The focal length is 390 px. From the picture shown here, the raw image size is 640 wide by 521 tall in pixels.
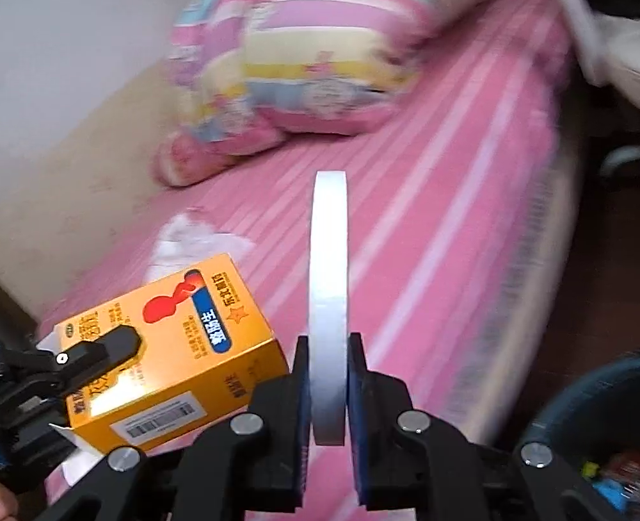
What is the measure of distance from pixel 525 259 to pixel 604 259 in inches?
15.18

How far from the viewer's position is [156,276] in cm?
68.0

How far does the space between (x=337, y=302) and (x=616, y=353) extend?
75.1 cm

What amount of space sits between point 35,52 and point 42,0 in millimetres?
320

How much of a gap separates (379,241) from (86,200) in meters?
1.75

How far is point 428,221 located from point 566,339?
0.48 meters

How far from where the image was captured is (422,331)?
395mm

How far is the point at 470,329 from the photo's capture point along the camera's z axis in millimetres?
431

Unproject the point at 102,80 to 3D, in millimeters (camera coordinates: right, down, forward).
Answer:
(-1131, -920, 1663)

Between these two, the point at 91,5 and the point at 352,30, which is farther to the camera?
the point at 91,5

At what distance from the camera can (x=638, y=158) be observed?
0.71 m

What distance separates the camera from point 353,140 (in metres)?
0.70

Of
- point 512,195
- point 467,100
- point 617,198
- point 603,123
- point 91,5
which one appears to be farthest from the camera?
point 91,5

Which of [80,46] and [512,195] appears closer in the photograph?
[512,195]

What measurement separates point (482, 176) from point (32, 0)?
226.7 centimetres

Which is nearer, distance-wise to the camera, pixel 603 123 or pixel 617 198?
pixel 617 198

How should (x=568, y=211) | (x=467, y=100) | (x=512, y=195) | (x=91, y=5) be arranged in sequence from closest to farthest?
(x=512, y=195) → (x=467, y=100) → (x=568, y=211) → (x=91, y=5)

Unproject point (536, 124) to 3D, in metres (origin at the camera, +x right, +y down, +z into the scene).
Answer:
(0.359, -0.226, 0.560)

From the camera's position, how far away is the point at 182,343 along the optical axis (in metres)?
0.16

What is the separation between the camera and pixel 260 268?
52.6 cm

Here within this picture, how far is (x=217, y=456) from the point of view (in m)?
0.07

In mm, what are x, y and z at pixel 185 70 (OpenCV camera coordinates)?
(-322, -451, 828)

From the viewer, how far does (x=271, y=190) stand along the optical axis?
2.449 ft
